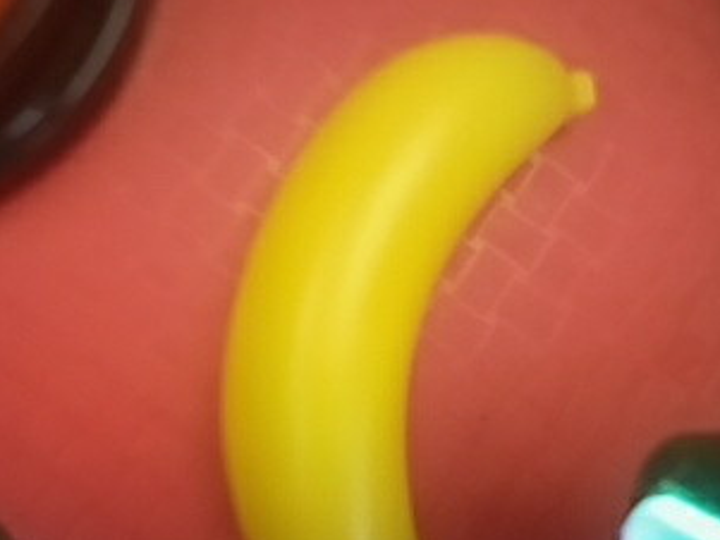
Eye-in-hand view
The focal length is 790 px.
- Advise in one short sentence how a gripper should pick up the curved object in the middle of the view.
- Close the jaws gently across its narrow width near the middle of its body.
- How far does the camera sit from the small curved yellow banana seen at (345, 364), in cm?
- 9.8cm
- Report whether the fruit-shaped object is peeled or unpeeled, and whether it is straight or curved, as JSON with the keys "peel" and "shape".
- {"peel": "unpeeled", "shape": "curved"}
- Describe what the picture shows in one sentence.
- A smooth, shiny yellow banana, possibly a toy, lies on a red surface, with dark objects partly visible in the upper left and lower right corners.
